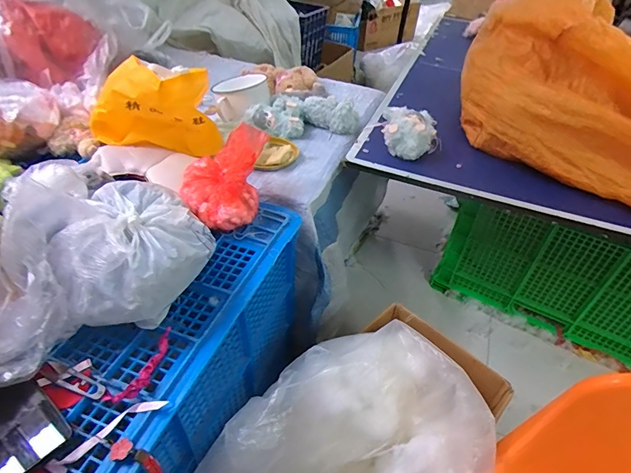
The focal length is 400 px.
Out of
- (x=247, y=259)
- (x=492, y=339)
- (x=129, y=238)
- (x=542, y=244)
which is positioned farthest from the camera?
(x=492, y=339)

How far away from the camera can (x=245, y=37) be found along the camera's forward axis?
151.9 centimetres

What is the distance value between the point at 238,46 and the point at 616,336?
1.561 m

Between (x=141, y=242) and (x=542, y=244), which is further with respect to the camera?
(x=542, y=244)

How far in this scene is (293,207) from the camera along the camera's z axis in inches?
31.68

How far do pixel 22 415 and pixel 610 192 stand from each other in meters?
1.036

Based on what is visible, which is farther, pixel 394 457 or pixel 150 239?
pixel 394 457

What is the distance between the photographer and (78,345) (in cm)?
53.5

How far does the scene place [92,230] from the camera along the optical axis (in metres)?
0.499

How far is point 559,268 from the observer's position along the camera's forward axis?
1096 mm

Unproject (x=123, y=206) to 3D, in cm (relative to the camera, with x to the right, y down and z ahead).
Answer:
(-28.0, -4.4, 58.2)

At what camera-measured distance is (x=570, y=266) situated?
1.077 metres

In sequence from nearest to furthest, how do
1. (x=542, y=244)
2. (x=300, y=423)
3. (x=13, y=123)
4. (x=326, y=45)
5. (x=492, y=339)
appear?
(x=300, y=423) < (x=13, y=123) < (x=542, y=244) < (x=492, y=339) < (x=326, y=45)

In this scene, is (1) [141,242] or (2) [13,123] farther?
(2) [13,123]

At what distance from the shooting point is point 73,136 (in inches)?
33.63

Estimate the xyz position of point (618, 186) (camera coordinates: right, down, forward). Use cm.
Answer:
(58.1, -9.7, 76.8)

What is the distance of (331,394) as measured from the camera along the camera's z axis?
619mm

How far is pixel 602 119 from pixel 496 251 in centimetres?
50.8

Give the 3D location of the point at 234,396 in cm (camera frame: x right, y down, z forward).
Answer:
(-13.7, 26.9, 67.3)

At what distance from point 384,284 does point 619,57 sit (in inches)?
34.11

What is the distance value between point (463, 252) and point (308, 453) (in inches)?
31.98

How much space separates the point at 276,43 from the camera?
161.4 centimetres

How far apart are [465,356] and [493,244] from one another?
44.4 centimetres
